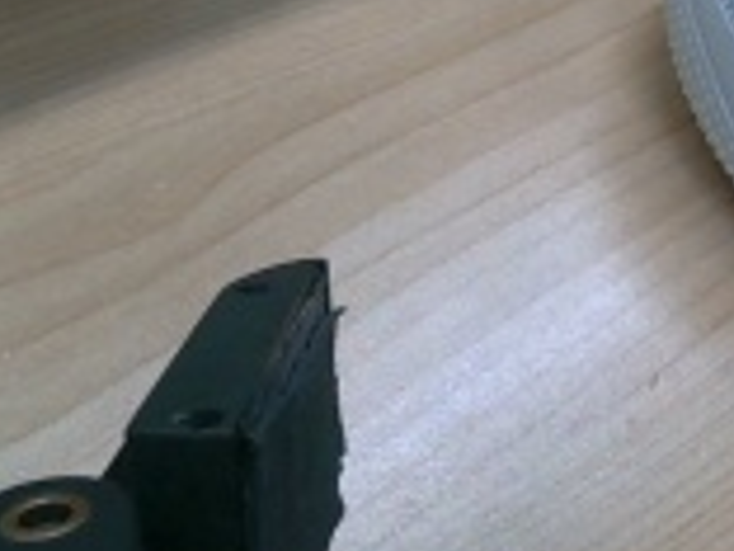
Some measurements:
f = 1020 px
The spot at (731, 289) has a depth from the camera of 18.6 cm.
From the lens, the spot at (242, 473) is about 7.8 cm away.
Relative to the camera, the spot at (510, 397) sits at a depth of 17.0 cm.
The range from the camera to the spot at (87, 426) is 16.1 cm.
